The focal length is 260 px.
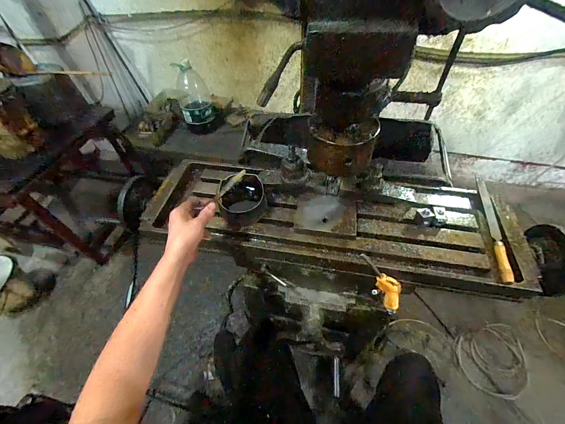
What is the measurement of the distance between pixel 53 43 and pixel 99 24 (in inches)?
11.86

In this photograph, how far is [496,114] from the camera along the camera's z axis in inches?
57.08

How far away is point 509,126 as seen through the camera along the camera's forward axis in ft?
4.89

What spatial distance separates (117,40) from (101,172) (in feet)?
2.82

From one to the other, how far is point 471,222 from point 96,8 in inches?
83.30

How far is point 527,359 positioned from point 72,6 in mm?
3047

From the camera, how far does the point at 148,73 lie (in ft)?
5.78

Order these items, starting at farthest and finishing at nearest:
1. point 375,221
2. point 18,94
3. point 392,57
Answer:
point 18,94 > point 375,221 > point 392,57

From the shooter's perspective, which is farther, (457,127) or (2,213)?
(457,127)

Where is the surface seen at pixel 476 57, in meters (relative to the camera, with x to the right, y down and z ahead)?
(0.947, -0.756, 1.253)

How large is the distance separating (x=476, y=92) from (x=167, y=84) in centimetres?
190.4

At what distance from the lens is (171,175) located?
66.9 cm

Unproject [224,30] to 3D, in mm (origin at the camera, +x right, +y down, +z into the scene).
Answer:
(-332, -1034, 1463)

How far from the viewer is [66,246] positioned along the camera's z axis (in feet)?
4.75

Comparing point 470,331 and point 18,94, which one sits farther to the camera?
point 470,331

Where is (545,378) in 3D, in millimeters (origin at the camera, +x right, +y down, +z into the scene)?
(1141, 720, 1111)

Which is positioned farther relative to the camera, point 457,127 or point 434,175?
point 457,127

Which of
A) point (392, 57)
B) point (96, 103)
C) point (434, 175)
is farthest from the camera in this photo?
point (96, 103)

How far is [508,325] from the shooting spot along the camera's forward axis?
119.4 cm

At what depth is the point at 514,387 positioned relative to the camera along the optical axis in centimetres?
109.3

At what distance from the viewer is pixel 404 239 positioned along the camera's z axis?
21.04 inches

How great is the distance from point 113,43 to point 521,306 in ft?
8.91

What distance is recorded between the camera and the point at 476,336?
119.9cm
